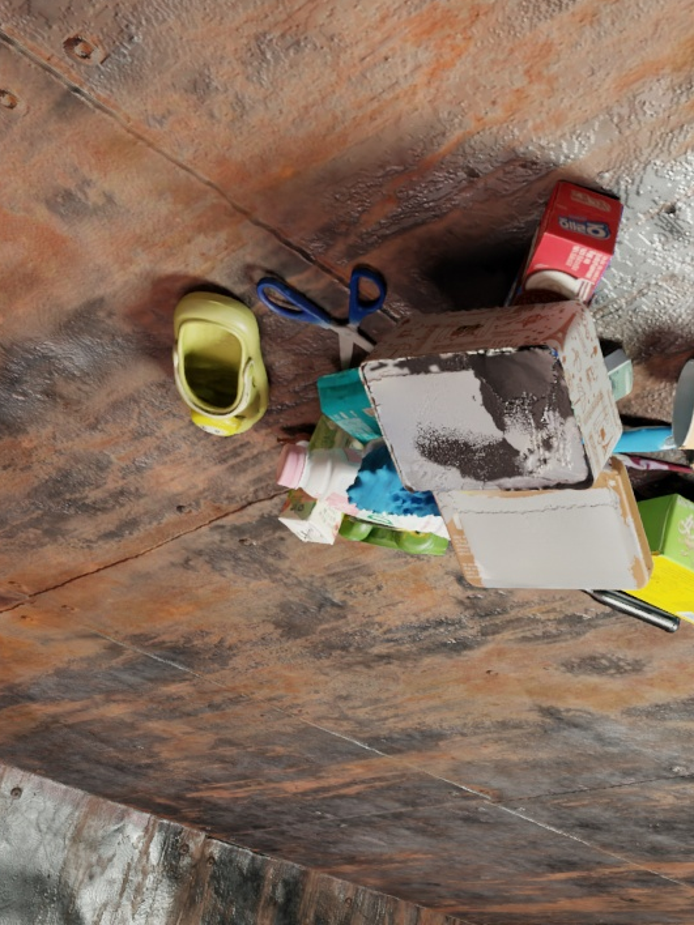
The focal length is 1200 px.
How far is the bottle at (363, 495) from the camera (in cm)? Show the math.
Edges: (278, 479), (445, 523)
Actual span across the line of sight ≈ 16.6 cm
Apparent span = √((445 − 278)² + (523 − 479)²) = 173 px
Depth = focal length × actual span / apparent span = 1200 × 16.6 / 173 = 115.1 cm
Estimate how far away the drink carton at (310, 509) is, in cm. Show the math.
Edges: (339, 428), (302, 541)
Actual span across the line of sight ≈ 11.9 cm
Apparent span = √((339 − 302)² + (541 − 428)²) = 119 px
Depth = focal length × actual span / apparent span = 1200 × 11.9 / 119 = 120.0 cm
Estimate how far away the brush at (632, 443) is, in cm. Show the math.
Edges: (359, 470), (671, 449)
Actual span across the line of sight ≈ 28.8 cm
Apparent span = √((671 − 359)² + (470 − 449)²) = 313 px
Depth = focal length × actual span / apparent span = 1200 × 28.8 / 313 = 110.4 cm
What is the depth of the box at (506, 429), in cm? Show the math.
Edges: (375, 348), (648, 580)
Actual span across the line of sight ≈ 29.2 cm
Apparent span = √((648 − 375)² + (580 − 348)²) = 358 px
Depth = focal length × actual span / apparent span = 1200 × 29.2 / 358 = 97.9 cm
